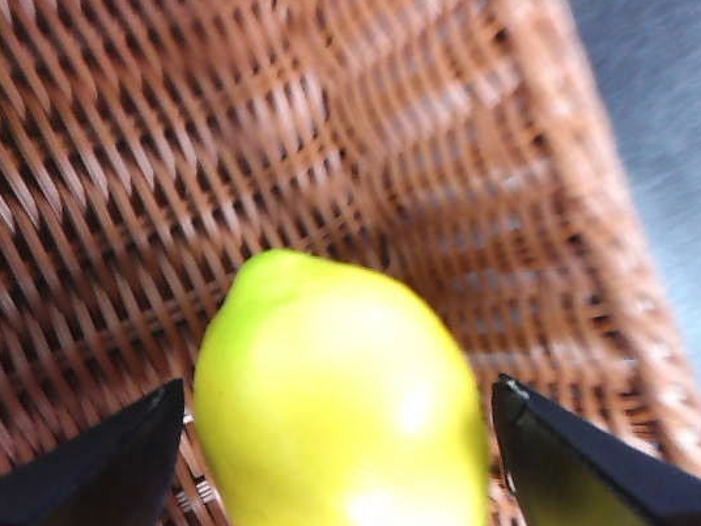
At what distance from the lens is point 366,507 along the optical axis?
0.101 meters

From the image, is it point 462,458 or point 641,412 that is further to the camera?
point 641,412

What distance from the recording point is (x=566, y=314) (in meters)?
0.135

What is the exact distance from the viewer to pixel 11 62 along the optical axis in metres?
0.133

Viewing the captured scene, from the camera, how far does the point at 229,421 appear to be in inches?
4.23

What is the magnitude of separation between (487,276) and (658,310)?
0.122ft

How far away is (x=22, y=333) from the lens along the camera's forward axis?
13.3 cm

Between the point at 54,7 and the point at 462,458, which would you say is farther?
the point at 54,7

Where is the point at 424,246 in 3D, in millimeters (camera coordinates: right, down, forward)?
(19, -4, 154)

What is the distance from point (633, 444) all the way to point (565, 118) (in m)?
0.075

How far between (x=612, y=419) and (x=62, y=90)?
5.80 inches

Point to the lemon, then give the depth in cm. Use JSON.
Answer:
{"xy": [344, 421], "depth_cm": 10.3}

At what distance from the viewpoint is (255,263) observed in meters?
0.120

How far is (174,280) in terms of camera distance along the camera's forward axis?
0.478 feet

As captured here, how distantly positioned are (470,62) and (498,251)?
0.043 metres

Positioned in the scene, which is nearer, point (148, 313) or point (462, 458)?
point (462, 458)

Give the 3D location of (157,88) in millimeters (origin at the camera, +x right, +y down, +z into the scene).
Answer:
(-47, -43, 145)

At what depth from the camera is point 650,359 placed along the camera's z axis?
12.7cm
